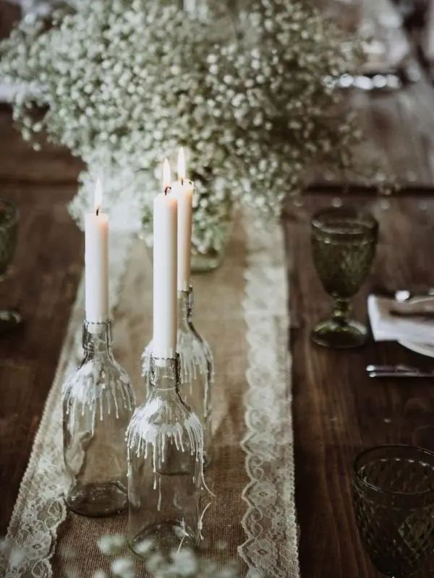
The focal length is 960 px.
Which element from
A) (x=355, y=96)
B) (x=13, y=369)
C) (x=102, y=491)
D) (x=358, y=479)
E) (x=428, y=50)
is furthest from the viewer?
(x=428, y=50)

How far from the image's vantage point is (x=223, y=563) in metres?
1.02

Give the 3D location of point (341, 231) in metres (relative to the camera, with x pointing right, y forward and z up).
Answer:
(0.20, 1.57, 0.09)

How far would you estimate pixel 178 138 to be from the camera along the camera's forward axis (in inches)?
62.3

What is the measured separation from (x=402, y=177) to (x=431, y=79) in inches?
50.9

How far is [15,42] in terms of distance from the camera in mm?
1655

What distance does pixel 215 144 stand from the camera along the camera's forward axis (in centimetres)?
159

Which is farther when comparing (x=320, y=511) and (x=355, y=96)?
(x=355, y=96)

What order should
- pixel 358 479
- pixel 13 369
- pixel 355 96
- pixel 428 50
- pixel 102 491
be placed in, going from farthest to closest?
pixel 428 50 → pixel 355 96 → pixel 13 369 → pixel 102 491 → pixel 358 479

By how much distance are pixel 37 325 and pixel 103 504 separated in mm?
543

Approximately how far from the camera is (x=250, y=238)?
198 cm

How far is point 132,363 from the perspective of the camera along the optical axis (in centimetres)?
148

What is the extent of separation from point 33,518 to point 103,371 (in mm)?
182

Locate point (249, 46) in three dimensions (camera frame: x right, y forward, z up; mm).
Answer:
(54, 1620, 408)

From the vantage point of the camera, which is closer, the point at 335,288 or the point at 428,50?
the point at 335,288

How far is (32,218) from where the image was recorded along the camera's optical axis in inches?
81.7

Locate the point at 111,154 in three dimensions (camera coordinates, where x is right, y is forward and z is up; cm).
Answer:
(-18, 164, 23)

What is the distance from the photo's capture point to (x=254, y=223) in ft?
6.66

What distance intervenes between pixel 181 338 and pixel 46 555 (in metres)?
0.33

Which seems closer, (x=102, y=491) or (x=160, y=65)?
(x=102, y=491)

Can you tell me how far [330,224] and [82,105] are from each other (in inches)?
17.9

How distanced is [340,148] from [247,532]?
2.75 feet

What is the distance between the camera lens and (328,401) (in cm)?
136
